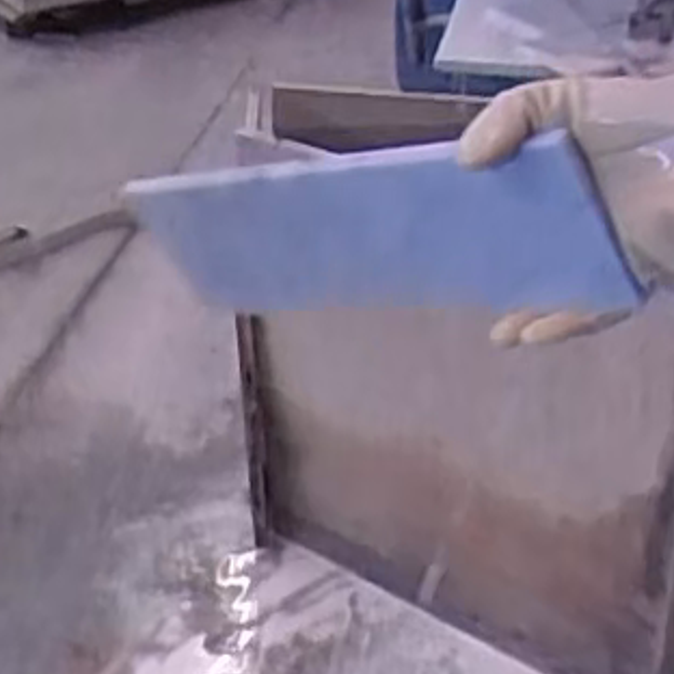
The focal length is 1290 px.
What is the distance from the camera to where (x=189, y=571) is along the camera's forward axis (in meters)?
1.657

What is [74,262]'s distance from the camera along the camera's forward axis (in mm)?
2203

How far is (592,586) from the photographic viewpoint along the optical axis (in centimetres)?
136.9

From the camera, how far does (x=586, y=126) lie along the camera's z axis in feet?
1.764

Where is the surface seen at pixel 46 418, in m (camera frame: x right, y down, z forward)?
(-0.427, 0.119, 1.882)

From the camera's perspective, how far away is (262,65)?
272.0 cm

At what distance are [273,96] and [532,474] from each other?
2.669 feet

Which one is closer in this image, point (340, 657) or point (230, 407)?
point (340, 657)

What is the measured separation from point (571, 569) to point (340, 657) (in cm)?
31.3

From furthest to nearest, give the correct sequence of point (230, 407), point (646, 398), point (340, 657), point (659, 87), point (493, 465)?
point (230, 407) > point (340, 657) > point (493, 465) > point (646, 398) > point (659, 87)

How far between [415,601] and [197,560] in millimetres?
304

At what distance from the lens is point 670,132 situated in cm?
52.5

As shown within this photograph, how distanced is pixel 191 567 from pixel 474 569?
0.394 m

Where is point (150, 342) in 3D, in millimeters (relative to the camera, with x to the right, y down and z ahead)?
(-291, 9, 2004)

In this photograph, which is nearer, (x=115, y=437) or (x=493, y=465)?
(x=493, y=465)

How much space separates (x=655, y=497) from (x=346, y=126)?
0.910m

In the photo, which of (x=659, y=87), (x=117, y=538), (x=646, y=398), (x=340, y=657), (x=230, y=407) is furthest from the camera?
(x=230, y=407)

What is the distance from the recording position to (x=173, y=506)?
68.47 inches

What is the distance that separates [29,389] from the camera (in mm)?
1957

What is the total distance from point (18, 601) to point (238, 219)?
1.028 meters

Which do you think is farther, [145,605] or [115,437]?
[115,437]

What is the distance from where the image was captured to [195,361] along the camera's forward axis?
6.503ft

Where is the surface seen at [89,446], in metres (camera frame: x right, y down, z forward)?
(-0.351, 0.155, 1.818)
